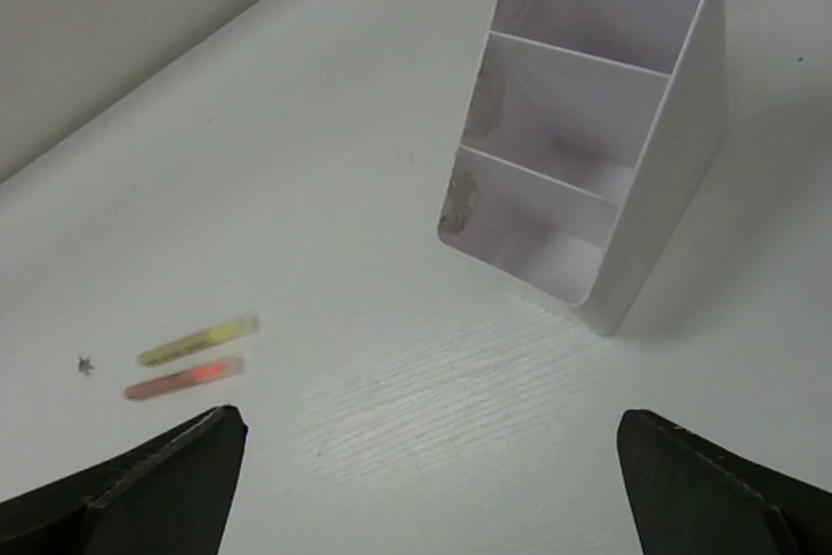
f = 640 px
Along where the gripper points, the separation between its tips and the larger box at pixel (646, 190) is 15 cm.
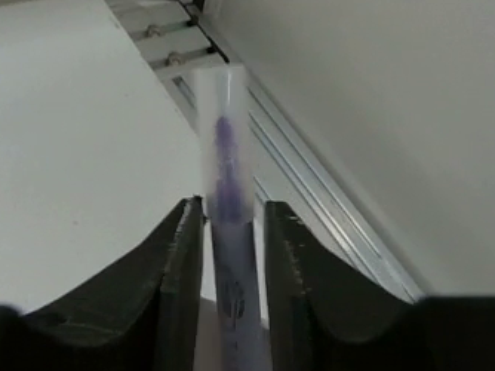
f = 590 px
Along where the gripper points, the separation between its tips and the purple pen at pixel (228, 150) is 1 cm.
